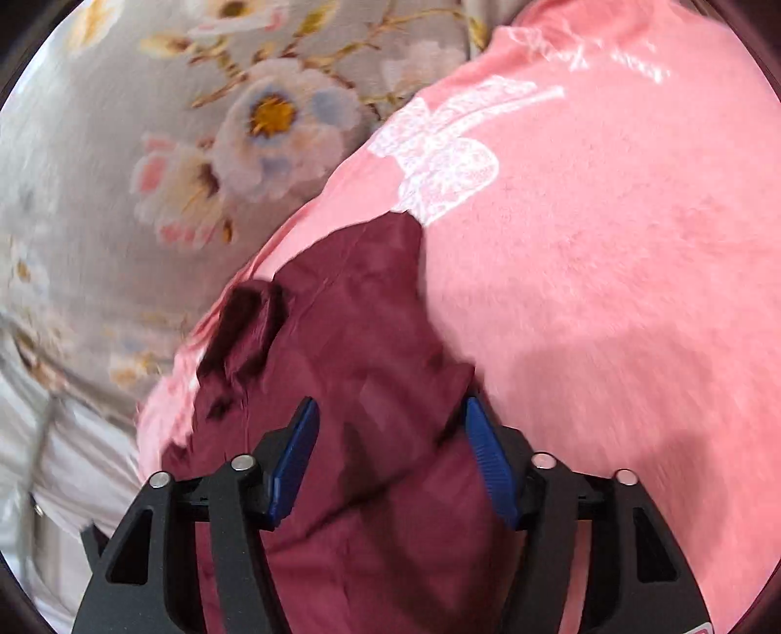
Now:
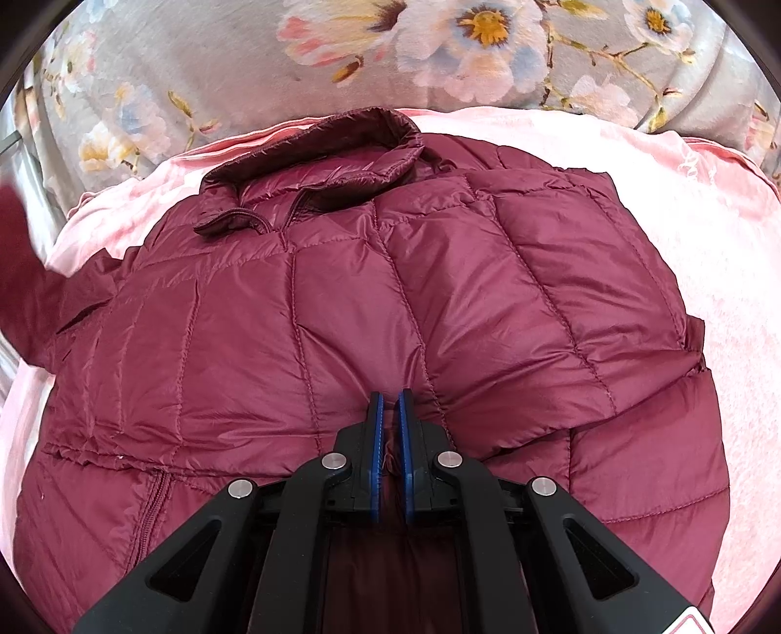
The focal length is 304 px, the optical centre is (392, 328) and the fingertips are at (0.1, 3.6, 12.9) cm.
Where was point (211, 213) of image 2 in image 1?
[210, 400]
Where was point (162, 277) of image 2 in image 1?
[205, 456]
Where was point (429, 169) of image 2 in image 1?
[291, 302]
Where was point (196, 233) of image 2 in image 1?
[211, 416]
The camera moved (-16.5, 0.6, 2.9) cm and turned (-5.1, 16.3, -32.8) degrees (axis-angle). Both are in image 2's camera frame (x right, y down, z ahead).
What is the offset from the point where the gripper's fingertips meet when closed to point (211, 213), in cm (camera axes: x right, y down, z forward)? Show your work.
Same point in image 1: (210, 400)
Lens distortion: too large to triangulate
Estimated depth ≈ 23.6 cm
Right of the camera ≈ -17.3 cm
Down from the camera ≈ -10.9 cm
From the fingertips = (right, down, depth) - fingertips = (-17.3, -10.9, 23.6) - (0.1, 3.6, 12.9) = (-17.4, -14.5, 10.7) cm
Would closing now pinch that exact spot? no
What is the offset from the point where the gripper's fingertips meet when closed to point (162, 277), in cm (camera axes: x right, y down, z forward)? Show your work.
Same point in image 1: (205, 456)
Lens distortion: too large to triangulate
Estimated depth ≈ 19.5 cm
Right of the camera ≈ -19.1 cm
Down from the camera ≈ -4.2 cm
From the fingertips = (right, down, depth) - fingertips = (-19.1, -4.2, 19.5) - (0.1, 3.6, 12.9) = (-19.2, -7.8, 6.6) cm
Would closing now pinch that exact spot? no
